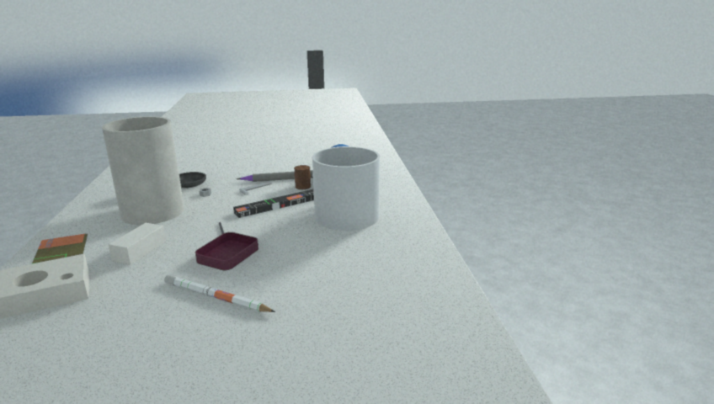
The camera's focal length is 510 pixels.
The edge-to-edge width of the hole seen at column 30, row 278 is 3.2 centimeters.
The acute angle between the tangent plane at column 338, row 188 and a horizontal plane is 90°.
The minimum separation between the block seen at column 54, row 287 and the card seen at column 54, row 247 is 2.4 centimeters.
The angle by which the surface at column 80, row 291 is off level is 90°.
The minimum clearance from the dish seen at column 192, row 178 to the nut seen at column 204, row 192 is 2.7 centimeters.
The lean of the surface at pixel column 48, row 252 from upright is 90°.
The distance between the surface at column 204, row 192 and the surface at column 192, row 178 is 8.5 centimeters.
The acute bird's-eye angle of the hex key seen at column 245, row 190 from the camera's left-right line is 39°.
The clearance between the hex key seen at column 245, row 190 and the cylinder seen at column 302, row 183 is 4.1 centimeters.
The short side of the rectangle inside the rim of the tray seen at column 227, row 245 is 4.9 centimeters.
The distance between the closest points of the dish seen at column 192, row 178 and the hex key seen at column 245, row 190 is 7.0 centimeters.
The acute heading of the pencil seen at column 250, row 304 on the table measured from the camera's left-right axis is 27°.
